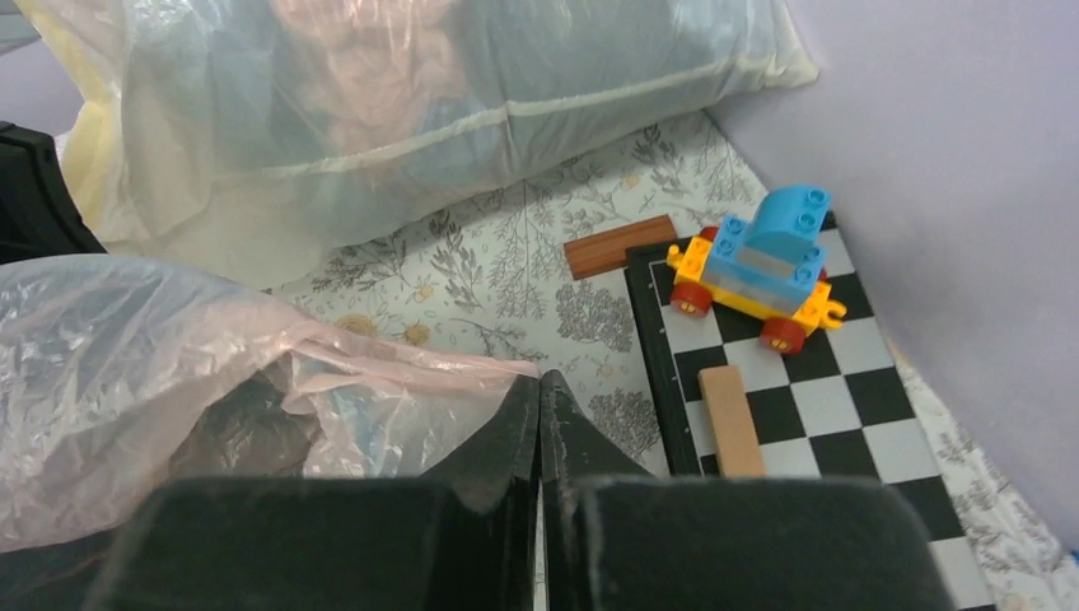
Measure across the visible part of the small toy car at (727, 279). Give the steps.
Physical size ≈ 9.5 cm
Endpoints: (674, 287), (823, 266)
Size in the image = √((823 − 674)² + (287 − 266)²) = 150 px
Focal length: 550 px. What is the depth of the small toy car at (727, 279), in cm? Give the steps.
Depth = focal length × physical size ÷ size in the image = 550 × 9.5 ÷ 150 = 34.8 cm
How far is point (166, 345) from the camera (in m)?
0.144
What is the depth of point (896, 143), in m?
0.323
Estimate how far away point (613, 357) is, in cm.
42.5
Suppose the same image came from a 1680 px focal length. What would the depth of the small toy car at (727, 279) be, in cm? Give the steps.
Depth = focal length × physical size ÷ size in the image = 1680 × 9.5 ÷ 150 = 106.4 cm
